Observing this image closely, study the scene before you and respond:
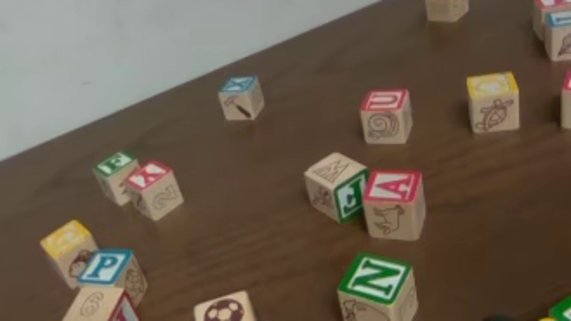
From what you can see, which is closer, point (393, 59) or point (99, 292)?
point (99, 292)

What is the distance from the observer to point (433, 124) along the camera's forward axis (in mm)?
450

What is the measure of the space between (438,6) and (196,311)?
42.3 cm

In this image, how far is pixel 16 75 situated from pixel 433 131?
403mm

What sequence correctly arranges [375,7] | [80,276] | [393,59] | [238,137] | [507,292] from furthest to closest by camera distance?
[375,7]
[393,59]
[238,137]
[80,276]
[507,292]

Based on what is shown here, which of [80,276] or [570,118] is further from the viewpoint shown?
[570,118]

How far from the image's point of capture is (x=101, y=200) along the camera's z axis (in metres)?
0.463

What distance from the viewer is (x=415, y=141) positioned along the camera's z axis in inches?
17.12

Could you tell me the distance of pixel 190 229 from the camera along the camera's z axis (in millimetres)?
403

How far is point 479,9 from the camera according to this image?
1.975 feet

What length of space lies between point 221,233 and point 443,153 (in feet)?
0.540

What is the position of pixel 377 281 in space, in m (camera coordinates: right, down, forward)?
(0.044, 0.060, 0.289)

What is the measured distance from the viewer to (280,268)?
0.353m

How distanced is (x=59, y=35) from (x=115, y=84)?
7.9 centimetres

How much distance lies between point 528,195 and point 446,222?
0.051 m

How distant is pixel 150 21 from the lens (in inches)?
22.91

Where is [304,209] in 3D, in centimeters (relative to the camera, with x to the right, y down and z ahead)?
(1.1, 3.3, 39.6)

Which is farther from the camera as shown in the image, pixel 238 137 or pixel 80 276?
pixel 238 137

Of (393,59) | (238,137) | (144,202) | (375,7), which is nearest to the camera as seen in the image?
(144,202)

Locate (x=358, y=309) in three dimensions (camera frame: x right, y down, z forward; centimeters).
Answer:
(3.4, 7.4, 28.9)

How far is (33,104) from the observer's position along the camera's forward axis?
56.5cm

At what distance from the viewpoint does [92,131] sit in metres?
0.580

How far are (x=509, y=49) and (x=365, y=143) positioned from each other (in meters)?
0.170
